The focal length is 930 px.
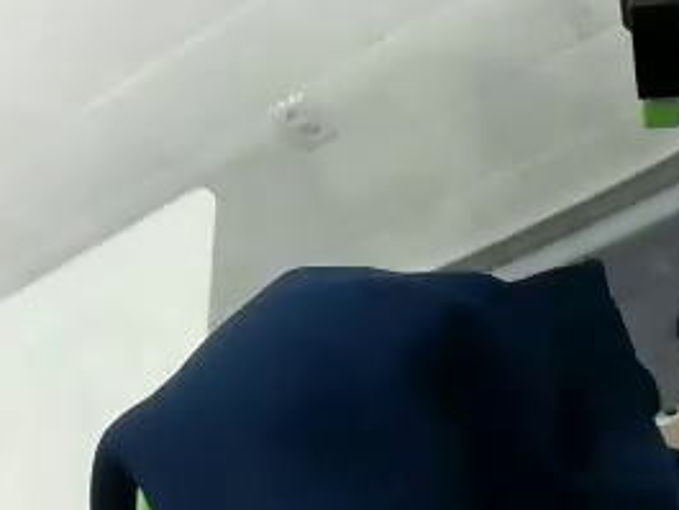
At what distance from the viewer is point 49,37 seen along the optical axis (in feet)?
4.906

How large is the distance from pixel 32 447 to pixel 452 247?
1.102 metres

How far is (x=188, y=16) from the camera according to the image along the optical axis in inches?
58.49

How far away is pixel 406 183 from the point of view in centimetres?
178.8

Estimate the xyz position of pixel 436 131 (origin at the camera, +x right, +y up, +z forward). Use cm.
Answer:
(18.2, 22.5, 169.8)

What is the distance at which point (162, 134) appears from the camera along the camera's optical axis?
167.2cm

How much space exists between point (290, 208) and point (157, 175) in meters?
0.272

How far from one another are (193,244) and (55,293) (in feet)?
0.828

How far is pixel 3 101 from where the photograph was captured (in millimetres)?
1591

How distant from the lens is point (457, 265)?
1.959m

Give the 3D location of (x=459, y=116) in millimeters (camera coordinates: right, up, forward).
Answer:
(222, 250, 1675)

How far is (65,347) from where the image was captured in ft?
3.634

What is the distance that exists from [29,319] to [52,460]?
0.267 m

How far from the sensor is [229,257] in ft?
6.308

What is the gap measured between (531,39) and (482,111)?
17.3 cm

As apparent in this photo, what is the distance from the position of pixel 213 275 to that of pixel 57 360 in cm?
24.2

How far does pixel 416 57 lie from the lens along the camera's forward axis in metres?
1.570

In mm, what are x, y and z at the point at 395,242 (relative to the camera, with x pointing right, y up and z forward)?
(117, 26, 1907)
